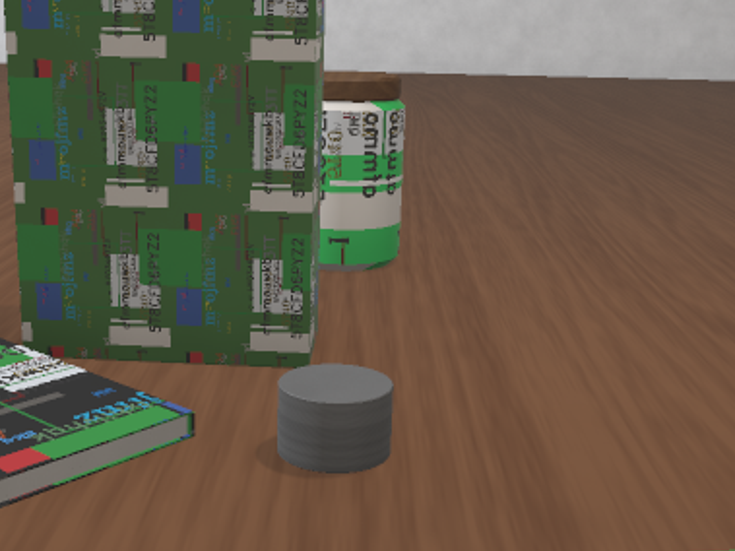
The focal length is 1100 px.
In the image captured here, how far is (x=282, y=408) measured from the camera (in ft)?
1.393

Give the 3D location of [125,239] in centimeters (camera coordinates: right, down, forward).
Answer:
(-11.6, -1.7, 52.1)

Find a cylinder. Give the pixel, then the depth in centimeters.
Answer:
[334,418], 41.2 centimeters

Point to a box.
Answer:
(167, 152)

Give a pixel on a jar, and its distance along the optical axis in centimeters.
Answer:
(361, 169), 70.9 centimeters

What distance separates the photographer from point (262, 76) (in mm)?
501

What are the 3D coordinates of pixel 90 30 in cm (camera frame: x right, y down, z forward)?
(-12.6, -11.1, 49.8)

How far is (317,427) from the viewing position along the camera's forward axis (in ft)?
1.358

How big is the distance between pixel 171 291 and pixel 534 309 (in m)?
0.231

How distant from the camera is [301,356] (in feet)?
1.748

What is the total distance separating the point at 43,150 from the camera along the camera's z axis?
1.678 feet

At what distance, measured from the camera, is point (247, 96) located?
0.503 metres

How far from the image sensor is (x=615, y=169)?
3.977 ft

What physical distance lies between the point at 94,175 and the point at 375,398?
189 mm

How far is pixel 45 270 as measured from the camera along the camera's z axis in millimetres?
526
